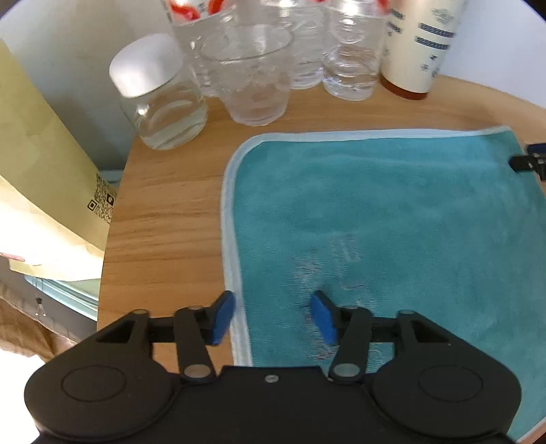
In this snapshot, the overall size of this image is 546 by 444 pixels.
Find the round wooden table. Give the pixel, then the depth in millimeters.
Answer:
[163,212], 196 millimeters

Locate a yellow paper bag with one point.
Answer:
(43, 191)

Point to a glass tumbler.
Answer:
(252, 85)

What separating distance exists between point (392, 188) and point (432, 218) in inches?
1.58

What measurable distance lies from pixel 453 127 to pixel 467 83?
141 millimetres

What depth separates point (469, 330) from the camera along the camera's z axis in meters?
0.135

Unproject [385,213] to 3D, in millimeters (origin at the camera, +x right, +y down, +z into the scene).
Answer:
(84, -13, 176)

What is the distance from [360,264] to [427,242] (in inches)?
2.27

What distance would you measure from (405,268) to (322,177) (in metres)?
0.093

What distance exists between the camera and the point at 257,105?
0.665ft

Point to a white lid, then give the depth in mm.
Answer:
(145, 65), 138 mm

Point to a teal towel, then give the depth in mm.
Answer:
(392, 218), 174 mm

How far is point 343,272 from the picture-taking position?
16.4 cm

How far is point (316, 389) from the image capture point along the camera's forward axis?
5.2 cm

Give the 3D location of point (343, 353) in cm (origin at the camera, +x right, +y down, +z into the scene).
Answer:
(2.1, 3.5, 6.5)

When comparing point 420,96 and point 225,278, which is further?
point 420,96

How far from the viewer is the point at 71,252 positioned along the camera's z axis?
0.210m

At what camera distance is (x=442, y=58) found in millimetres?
173

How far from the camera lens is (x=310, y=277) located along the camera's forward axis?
0.164 m

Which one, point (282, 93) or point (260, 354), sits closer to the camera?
point (260, 354)

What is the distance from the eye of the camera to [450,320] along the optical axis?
0.463 feet
